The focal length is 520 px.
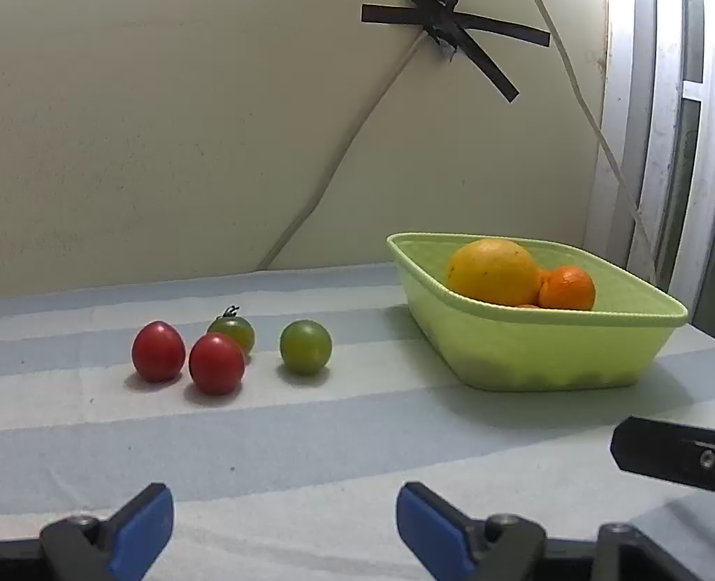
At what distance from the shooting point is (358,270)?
0.511m

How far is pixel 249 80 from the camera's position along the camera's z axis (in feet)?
1.443

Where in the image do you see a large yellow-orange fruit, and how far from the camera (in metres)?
(493, 271), 0.328 metres

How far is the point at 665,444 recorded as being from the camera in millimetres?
142

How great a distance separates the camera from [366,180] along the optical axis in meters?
0.518

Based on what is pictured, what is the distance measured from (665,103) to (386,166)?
386mm

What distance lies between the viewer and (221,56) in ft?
1.387

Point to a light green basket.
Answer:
(560, 354)

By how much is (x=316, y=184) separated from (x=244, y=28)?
16.6 cm

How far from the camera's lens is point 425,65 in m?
0.500

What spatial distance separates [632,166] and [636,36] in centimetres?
17.2

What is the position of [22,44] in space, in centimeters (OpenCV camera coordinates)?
(-27.1, -22.5, 34.5)

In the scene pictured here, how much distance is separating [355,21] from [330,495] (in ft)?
1.411

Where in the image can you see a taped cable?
[448,25]

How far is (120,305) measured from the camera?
1.259 feet

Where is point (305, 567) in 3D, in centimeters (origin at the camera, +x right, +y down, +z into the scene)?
(-1.6, 9.2, 15.8)

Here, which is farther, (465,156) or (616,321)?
(465,156)

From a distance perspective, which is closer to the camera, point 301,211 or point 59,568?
point 59,568

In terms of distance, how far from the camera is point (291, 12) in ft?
1.421

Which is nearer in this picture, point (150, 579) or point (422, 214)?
point (150, 579)
